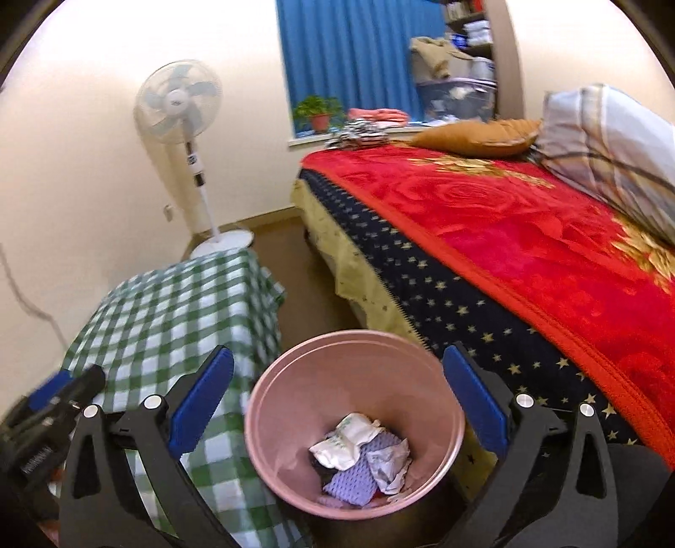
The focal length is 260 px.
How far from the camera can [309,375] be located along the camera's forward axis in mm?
355

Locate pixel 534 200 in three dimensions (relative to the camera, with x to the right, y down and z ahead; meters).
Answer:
(0.340, -0.133, 0.337)

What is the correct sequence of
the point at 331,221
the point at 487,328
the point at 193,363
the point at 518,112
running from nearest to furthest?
the point at 487,328 < the point at 193,363 < the point at 331,221 < the point at 518,112

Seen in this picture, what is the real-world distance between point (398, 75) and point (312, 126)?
108.9cm

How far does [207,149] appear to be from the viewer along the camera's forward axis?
123.2 cm

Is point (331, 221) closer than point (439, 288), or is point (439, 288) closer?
point (439, 288)

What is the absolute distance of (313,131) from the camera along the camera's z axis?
5.438ft

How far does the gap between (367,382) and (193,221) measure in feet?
4.959

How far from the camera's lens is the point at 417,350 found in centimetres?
31.8

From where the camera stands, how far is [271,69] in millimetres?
1111

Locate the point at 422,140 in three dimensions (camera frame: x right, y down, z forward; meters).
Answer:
(0.316, -0.506, 0.827)

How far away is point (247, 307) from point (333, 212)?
324 mm

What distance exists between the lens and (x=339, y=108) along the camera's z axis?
1617 mm

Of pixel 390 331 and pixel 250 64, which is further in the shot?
pixel 250 64

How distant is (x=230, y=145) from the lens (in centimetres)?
127.3

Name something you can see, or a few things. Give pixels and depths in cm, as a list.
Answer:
- white standing fan [185,126]: 95.3 cm
- pink bin [291,426]: 34.1 cm
- potted plant [319,113]: 151.1 cm
- trash [361,455]: 35.4 cm
- red blanket [527,252]: 21.9 cm
- green checked cloth [168,320]: 40.4 cm

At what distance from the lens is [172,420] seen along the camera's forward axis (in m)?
0.059

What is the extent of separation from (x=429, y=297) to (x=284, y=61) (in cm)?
220.9
